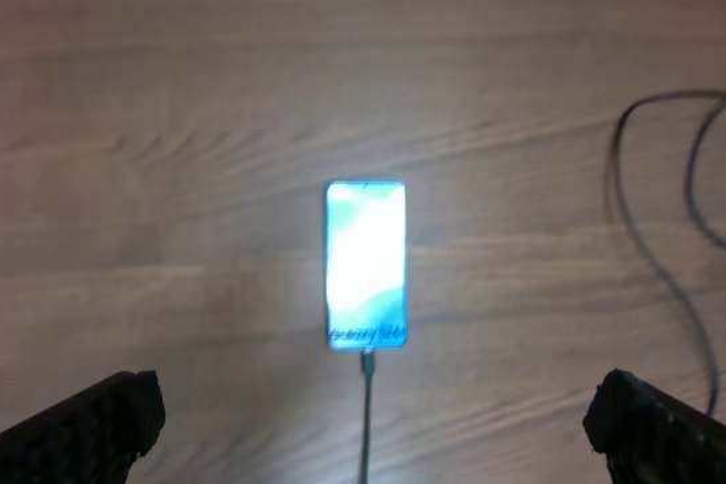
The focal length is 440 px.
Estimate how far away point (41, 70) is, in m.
0.397
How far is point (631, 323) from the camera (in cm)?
45.6
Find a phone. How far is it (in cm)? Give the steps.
Position in the image: (366, 202)
Opposite edges: (366, 180), (366, 350)
Apparent span = 350 − 180 = 170 px
Actual span ≈ 16.0 cm
Depth = focal length × actual span ÷ apparent span = 440 × 16.0 ÷ 170 = 41.4 cm
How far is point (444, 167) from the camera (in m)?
0.441
